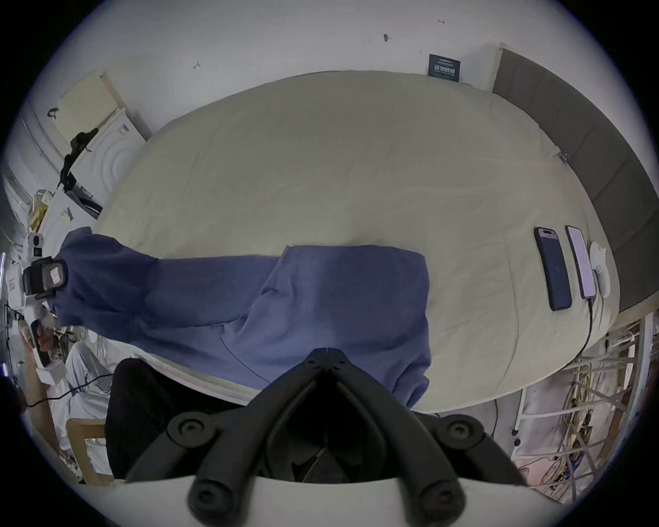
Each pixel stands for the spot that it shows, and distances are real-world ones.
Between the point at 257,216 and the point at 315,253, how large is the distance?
12.9cm

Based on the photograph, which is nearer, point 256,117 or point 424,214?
point 424,214

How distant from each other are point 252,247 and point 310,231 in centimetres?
8.7

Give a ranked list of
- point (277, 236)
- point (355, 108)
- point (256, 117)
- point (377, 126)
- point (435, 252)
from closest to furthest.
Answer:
point (435, 252)
point (277, 236)
point (377, 126)
point (355, 108)
point (256, 117)

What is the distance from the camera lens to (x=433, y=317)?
0.201 m

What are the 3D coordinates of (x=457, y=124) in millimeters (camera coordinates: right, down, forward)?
(314, -345, 330)

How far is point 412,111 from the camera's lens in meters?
0.363

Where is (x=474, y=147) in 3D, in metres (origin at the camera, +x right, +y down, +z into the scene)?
(0.310, -0.249, 0.292)

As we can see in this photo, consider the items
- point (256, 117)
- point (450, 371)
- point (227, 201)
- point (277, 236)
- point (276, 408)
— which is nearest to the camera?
point (276, 408)

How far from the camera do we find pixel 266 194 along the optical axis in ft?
0.976

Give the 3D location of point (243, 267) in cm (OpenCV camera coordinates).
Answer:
(-11.7, 0.5, 24.8)

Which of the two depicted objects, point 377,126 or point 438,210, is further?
point 377,126

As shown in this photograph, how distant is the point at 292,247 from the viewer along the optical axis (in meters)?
0.233

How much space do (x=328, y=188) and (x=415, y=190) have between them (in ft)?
0.442

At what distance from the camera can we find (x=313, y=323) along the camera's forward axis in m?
0.186

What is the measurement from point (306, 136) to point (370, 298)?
351mm

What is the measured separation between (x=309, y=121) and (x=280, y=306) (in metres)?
0.421

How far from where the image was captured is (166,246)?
0.292 m

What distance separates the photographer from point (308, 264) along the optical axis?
21.9 cm

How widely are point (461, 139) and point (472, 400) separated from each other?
479 mm

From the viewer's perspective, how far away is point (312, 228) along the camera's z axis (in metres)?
0.263

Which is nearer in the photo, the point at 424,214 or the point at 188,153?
the point at 424,214

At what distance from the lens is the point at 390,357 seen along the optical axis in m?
0.171
